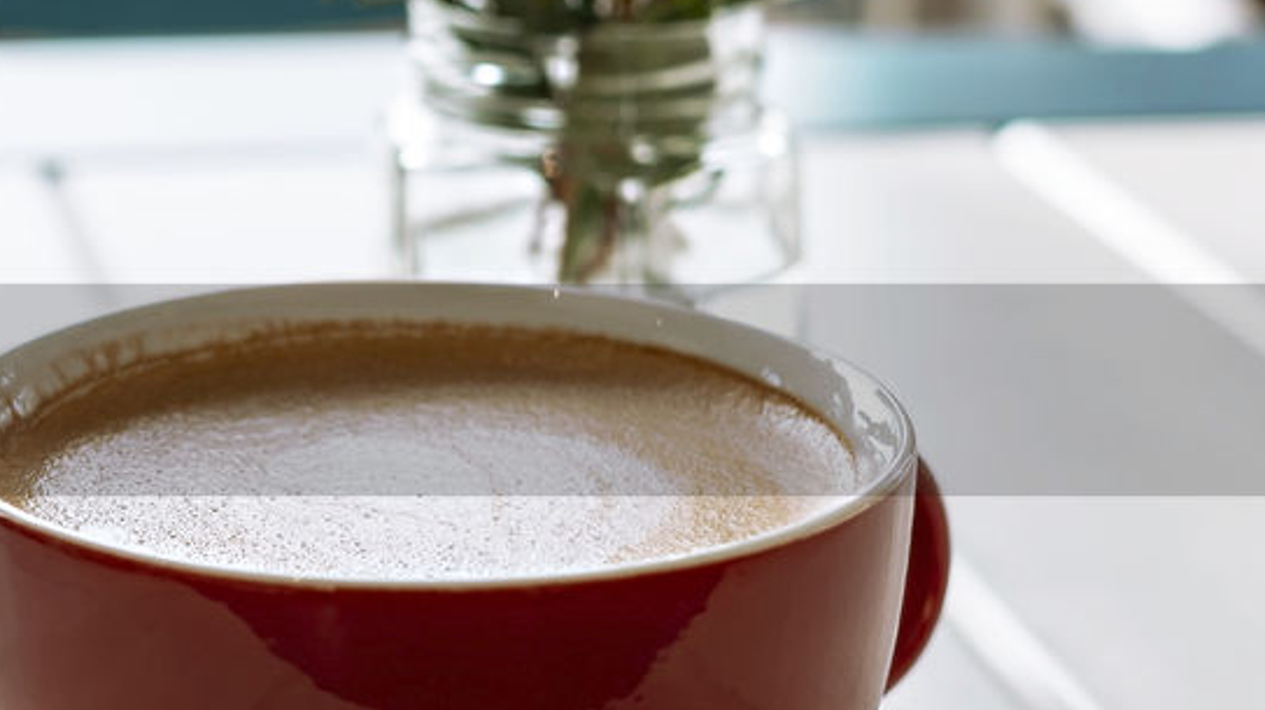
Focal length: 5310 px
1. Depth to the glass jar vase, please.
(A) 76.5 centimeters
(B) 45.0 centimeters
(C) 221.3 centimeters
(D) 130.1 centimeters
(A)
